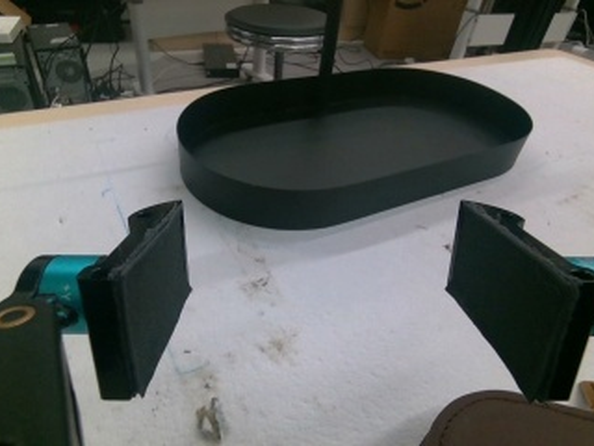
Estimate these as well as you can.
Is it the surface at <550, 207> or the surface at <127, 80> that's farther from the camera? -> surface at <127, 80>
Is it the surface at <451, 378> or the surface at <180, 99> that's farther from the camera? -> surface at <180, 99>
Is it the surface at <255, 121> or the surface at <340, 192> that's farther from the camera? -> surface at <255, 121>
